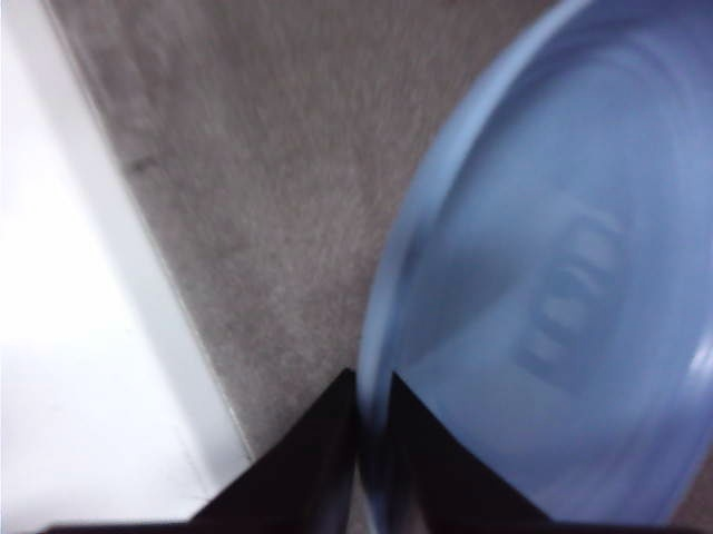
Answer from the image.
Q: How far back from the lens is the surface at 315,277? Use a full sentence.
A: From the viewpoint of this photo, the surface at 315,277 is 18.8 centimeters away.
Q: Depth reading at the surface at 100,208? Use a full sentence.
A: From the lens, the surface at 100,208 is about 17.8 centimeters away.
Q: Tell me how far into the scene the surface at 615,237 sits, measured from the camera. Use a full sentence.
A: Measured from the camera, the surface at 615,237 is 17.8 centimeters away.
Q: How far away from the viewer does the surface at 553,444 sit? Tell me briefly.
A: The depth of the surface at 553,444 is 17.8 centimeters.
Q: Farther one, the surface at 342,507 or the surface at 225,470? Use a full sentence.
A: Between the surface at 342,507 and the surface at 225,470, the greater distance from the camera belongs to the surface at 225,470.
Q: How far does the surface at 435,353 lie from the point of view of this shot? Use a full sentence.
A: The estimated depth of the surface at 435,353 from the camera is 14.8 centimeters.
